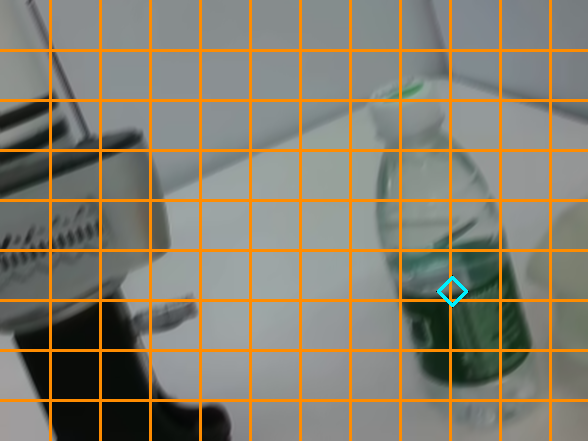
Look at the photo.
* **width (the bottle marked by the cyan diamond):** 5.9 cm
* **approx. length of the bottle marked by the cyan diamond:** 18.4 cm
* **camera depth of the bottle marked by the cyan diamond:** 45.6 cm
